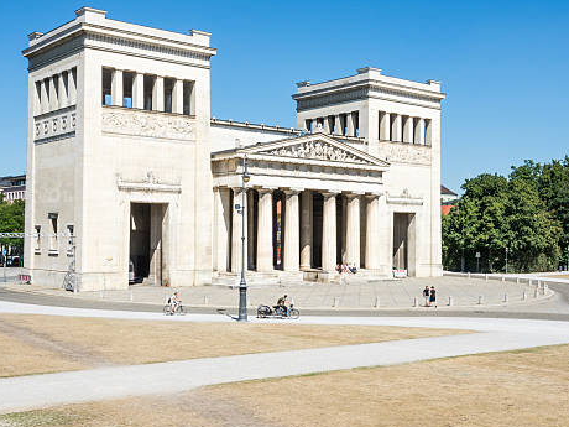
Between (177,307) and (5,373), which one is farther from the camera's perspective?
(177,307)

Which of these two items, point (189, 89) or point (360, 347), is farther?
point (189, 89)

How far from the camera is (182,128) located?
7319 centimetres

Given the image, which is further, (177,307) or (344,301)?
(344,301)

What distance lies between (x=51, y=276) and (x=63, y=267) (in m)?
2.59

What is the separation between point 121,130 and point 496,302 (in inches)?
1453

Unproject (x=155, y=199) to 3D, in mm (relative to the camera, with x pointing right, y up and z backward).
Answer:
(-12521, 1321, -70954)

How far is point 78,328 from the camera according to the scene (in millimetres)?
38734

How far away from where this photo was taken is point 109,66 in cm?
6811

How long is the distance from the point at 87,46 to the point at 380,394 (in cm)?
5147

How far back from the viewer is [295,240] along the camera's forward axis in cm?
7892

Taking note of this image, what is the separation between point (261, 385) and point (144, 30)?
172 feet

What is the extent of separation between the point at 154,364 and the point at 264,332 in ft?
36.7

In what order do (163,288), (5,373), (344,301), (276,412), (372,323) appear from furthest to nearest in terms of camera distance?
(163,288), (344,301), (372,323), (5,373), (276,412)

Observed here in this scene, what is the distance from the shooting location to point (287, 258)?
78338 millimetres

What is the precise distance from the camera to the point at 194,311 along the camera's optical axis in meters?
50.8

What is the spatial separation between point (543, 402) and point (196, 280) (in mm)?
53132

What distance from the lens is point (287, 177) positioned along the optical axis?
3054 inches

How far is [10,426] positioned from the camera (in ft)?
63.4

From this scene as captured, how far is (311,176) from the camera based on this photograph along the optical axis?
79604mm

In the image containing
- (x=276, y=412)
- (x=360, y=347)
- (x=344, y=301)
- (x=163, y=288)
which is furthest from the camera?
(x=163, y=288)

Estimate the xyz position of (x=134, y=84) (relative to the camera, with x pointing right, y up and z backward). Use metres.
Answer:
(-14.51, 12.42, -70.55)

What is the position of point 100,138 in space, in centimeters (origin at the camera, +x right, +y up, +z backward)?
(-1679, 690, -6691)
